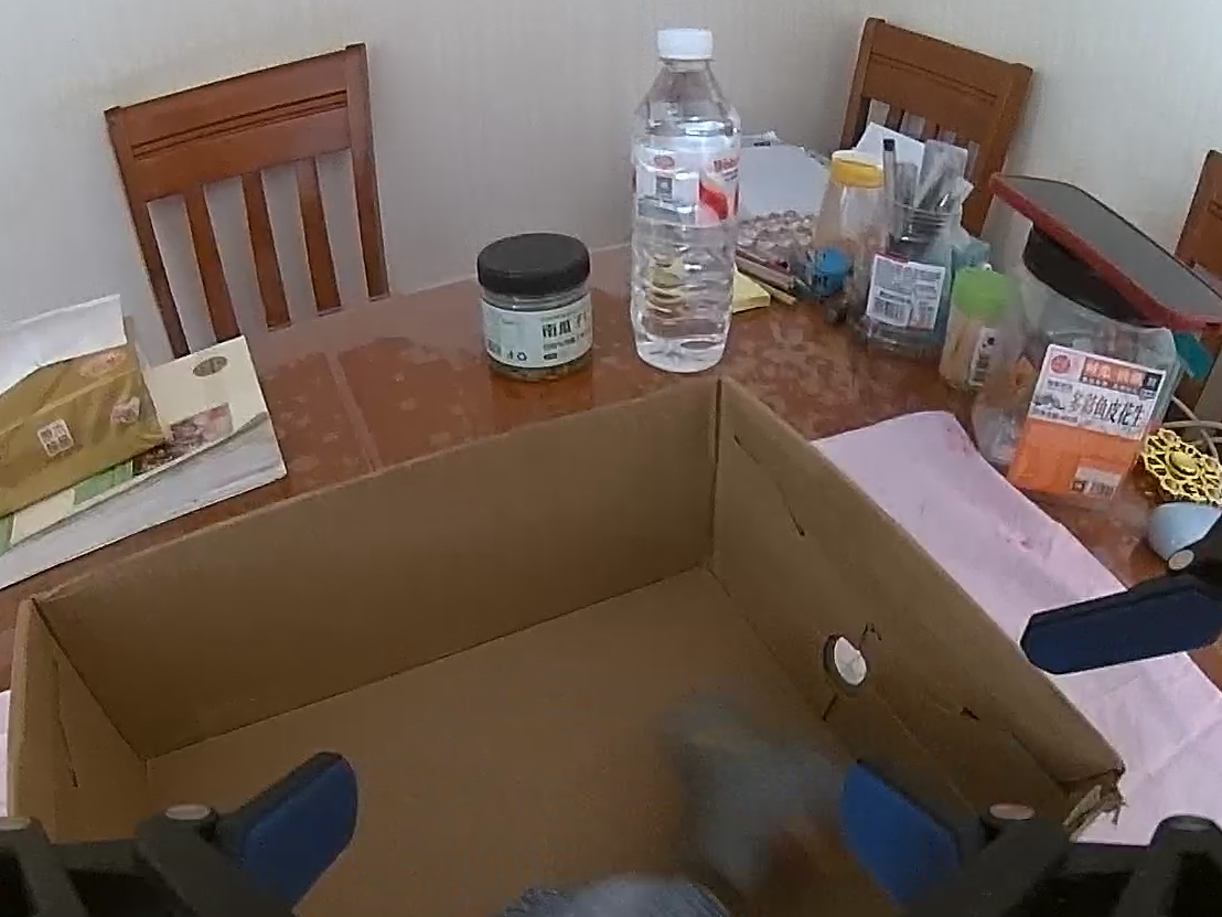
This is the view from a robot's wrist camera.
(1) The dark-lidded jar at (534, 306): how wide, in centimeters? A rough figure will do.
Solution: 7
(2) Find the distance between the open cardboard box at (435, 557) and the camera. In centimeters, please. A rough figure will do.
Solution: 31
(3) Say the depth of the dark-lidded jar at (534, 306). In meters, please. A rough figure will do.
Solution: 0.48
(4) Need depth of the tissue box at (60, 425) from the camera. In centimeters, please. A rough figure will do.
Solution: 39
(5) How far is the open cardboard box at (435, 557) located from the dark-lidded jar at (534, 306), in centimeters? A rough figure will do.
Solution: 23
